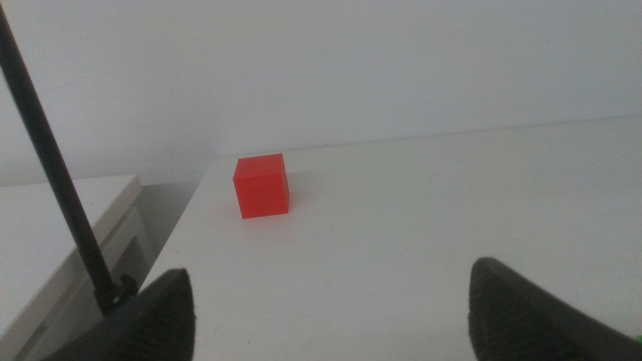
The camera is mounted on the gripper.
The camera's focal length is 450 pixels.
Operator: Relative to the TCP, is the thin dark rod seen at (55, 170) off to the right? Format: JSON
Robot: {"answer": false}
Operator: How far is it, along the gripper's heading, from the fingertips to the thin dark rod seen at (55, 170)? (Unit: cm) Format: JSON
Robot: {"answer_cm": 31.4}
